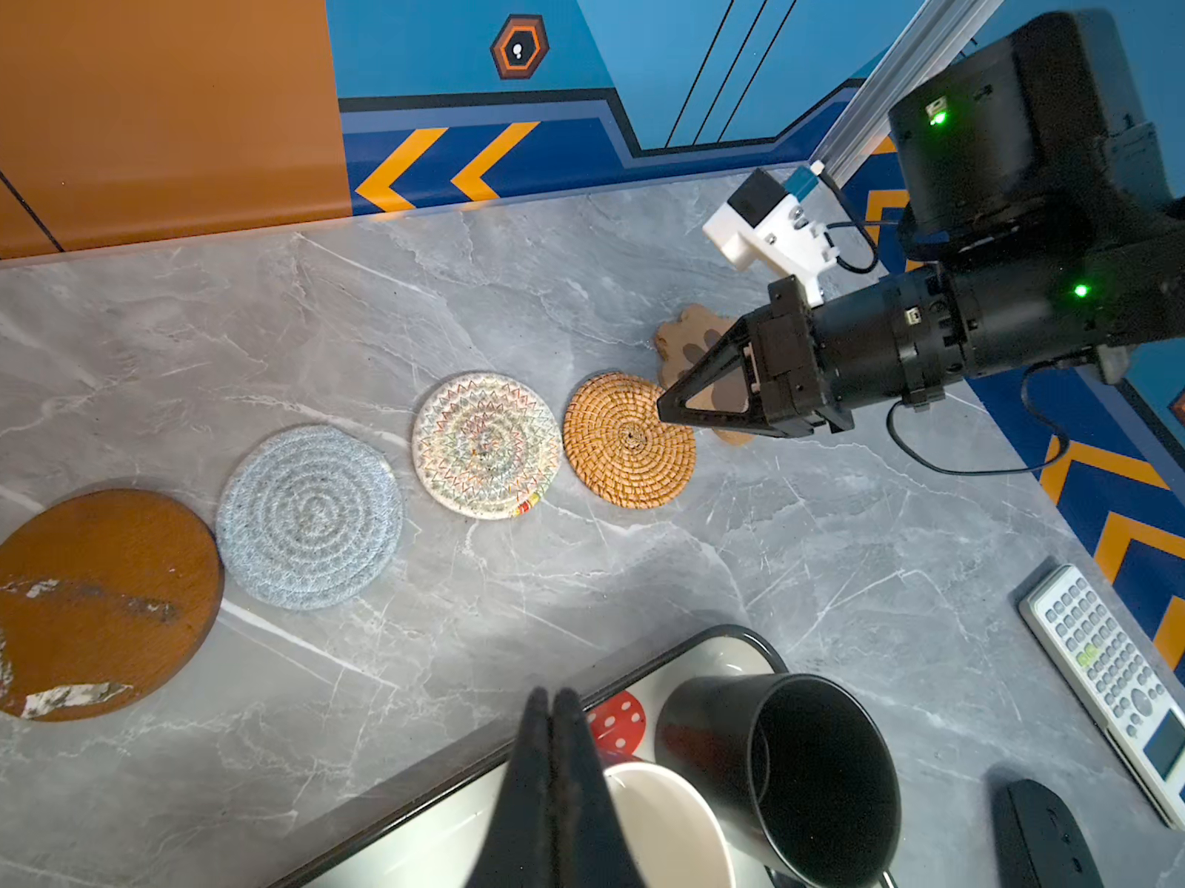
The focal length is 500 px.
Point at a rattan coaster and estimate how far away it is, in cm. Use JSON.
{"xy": [628, 454], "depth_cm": 38.1}
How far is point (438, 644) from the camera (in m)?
0.302
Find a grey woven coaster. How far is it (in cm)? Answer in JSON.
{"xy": [312, 504], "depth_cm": 30.8}
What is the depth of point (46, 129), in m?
0.296
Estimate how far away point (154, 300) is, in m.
0.341
